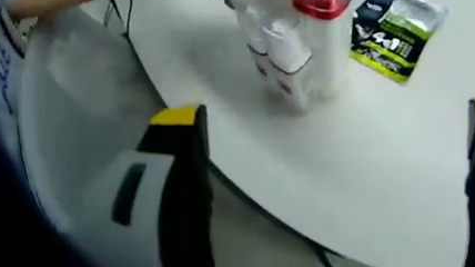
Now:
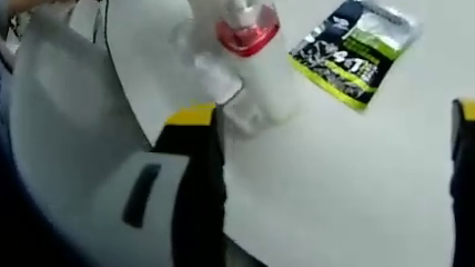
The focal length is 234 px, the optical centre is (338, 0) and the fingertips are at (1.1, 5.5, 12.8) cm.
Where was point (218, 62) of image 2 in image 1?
[293, 29]
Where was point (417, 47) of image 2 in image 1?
[444, 29]
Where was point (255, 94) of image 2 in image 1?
[319, 66]
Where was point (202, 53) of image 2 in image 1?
[278, 19]
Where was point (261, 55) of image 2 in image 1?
[335, 23]
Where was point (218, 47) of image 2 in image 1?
[294, 13]
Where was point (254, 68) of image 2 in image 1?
[326, 37]
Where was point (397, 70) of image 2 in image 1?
[430, 49]
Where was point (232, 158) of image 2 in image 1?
[283, 138]
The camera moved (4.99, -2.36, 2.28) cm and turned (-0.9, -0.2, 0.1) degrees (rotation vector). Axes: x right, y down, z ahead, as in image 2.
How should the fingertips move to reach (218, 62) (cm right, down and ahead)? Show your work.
Match in image 1: (293, 29)
Lens distortion: too large to triangulate
Depth ≈ 13.6 cm
Right of the camera ≈ -7.9 cm
Down from the camera ≈ 4.1 cm
Offset = (right, down, depth) - fingertips = (-7.9, 4.1, 13.6) - (1.1, 5.5, 12.8) = (-9.0, -1.4, 0.8) cm
Is that point where the fingertips would close? no
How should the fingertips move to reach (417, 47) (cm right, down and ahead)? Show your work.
Match in image 1: (444, 29)
Lens distortion: too large to triangulate
Depth ≈ 28.3 cm
Right of the camera ≈ 10.2 cm
Down from the camera ≈ 6.0 cm
Offset = (right, down, depth) - fingertips = (10.2, 6.0, 28.3) - (1.1, 5.5, 12.8) = (9.1, 0.5, 15.5) cm
Is that point where the fingertips would close? no
